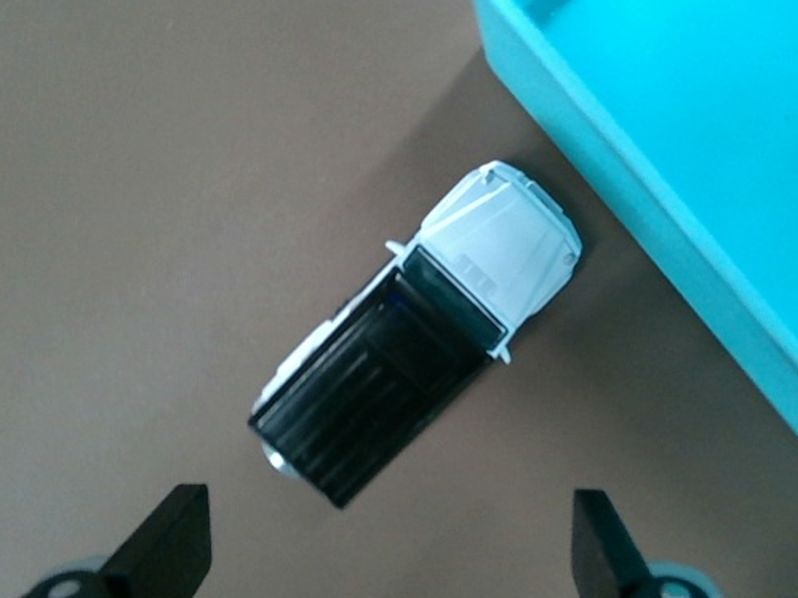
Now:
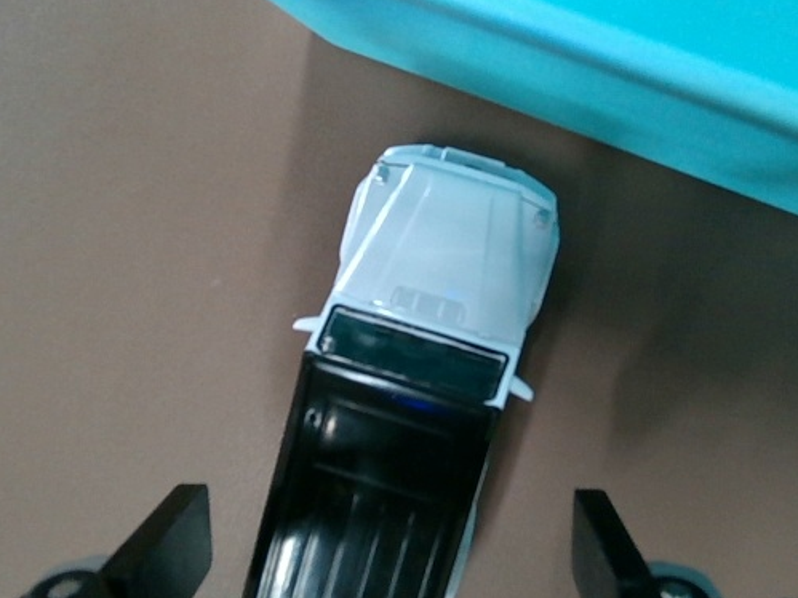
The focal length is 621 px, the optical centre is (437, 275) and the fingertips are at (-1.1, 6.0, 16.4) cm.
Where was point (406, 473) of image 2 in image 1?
[420, 369]
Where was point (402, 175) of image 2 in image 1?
[500, 185]
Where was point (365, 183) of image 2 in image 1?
[473, 176]
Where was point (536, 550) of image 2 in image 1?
[448, 461]
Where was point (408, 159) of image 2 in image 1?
[508, 176]
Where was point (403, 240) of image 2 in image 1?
[479, 227]
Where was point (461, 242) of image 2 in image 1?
[515, 247]
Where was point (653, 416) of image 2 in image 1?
[564, 414]
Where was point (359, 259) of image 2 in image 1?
[446, 224]
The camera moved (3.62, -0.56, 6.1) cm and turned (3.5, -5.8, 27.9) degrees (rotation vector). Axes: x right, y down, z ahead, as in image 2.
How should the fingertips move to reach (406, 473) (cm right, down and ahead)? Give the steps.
Match in image 1: (420, 369)
Lens distortion: small
Without the rotation = (420, 369) rotated by (-3.5, 5.8, -27.9) degrees = (537, 389)
Parallax in x = 537 − 406 = 131 px
Pixels from centre = 537 − 437 = 100 px
Depth = (focal length × move right − pixels from centre × move ahead) ÷ parallax = (621 × 3.62 − 100 × 6.1) ÷ 131 = (2248.02 − 610) ÷ 131 = 1638.02 ÷ 131 = 12.5 cm
Right of the camera = (x − centre x) × depth ÷ focal length = (406 − 437) × 12.5 ÷ 621 = -0.6 cm
Down from the camera = (y − centre y) × depth ÷ focal length = (473 − 275) × 12.5 ÷ 621 = 4.0 cm
Offset = (right, down, depth) − fingertips = (-0.6, 4.0, 12.5) − (-1.1, 6.0, 16.4) = (0.5, -2.0, -3.9) cm
Between the fingers? no
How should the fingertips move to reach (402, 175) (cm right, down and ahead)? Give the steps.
Match in image 1: (500, 185)
Lens distortion: small
Without the rotation = (500, 185) rotated by (-3.5, 5.8, -27.9) degrees = (520, 187)
Parallax in x = 520 − 402 = 118 px
Pixels from centre = 520 − 437 = 83 px
Depth = (focal length × move right − pixels from centre × move ahead) ÷ parallax = (621 × 3.62 − 83 × 6.1) ÷ 118 = (2248.02 − 506.3) ÷ 118 = 1741.72 ÷ 118 = 14.8 cm
Right of the camera = (x − centre x) × depth ÷ focal length = (402 − 437) × 14.8 ÷ 621 = -0.8 cm
Down from the camera = (y − centre y) × depth ÷ focal length = (175 − 275) × 14.8 ÷ 621 = -2.4 cm
Offset = (right, down, depth) − fingertips = (-0.8, -2.4, 14.8) − (-1.1, 6.0, 16.4) = (0.3, -8.4, -1.6) cm
Between the fingers? no
